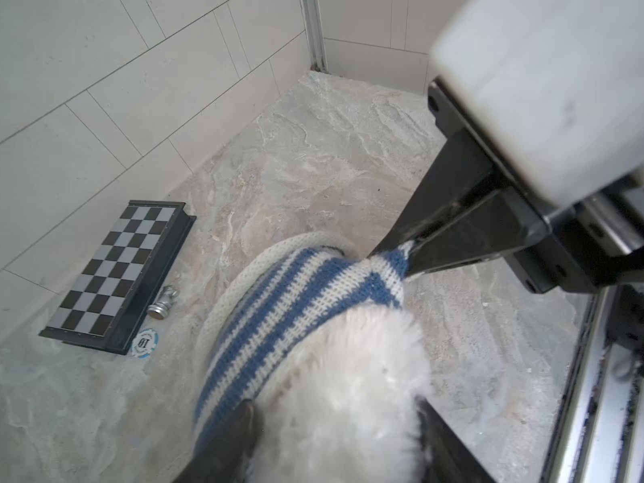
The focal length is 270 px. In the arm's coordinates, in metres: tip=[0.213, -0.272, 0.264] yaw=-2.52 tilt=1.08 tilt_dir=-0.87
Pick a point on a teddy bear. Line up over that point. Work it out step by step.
Teddy bear: pixel (347, 397)
Where the gripper would land: (329, 413)
Offset right in the picture: about 0.008 m
Offset up in the picture: about 0.002 m
Picture right, in the arm's axes = (cos(yaw), sin(yaw)) = (cos(-2.52), sin(-2.52)) = (-0.813, -0.582)
Picture up, in the arm's axes = (-sin(yaw), cos(yaw)) = (0.582, -0.813)
Move = offset right * picture right + offset up * picture up = 0.008 * (-0.813, -0.582) + 0.002 * (0.582, -0.813) = (-0.005, -0.006) m
New position = tip + move = (0.213, -0.272) + (-0.005, -0.006) = (0.208, -0.278) m
Distance to move = sqrt((-0.005)^2 + (-0.006)^2) = 0.008 m
Lined up before the move (within 0.02 m)? 0.008 < 0.02, so yes
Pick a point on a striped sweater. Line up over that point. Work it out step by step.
Striped sweater: pixel (294, 301)
Where the gripper would land: (329, 413)
Offset right in the picture: about -0.012 m
Offset up in the picture: about 0.035 m
Picture right, in the arm's axes = (cos(yaw), sin(yaw)) = (cos(-2.52), sin(-2.52)) = (-0.813, -0.582)
Picture up, in the arm's axes = (-sin(yaw), cos(yaw)) = (0.582, -0.813)
Move = offset right * picture right + offset up * picture up = -0.012 * (-0.813, -0.582) + 0.035 * (0.582, -0.813) = (0.030, -0.021) m
New position = tip + move = (0.213, -0.272) + (0.030, -0.021) = (0.243, -0.293) m
Distance to move = sqrt(0.030^2 + (-0.021)^2) = 0.037 m
Lined up before the move (within 0.02 m)? 0.037 >= 0.02, so no
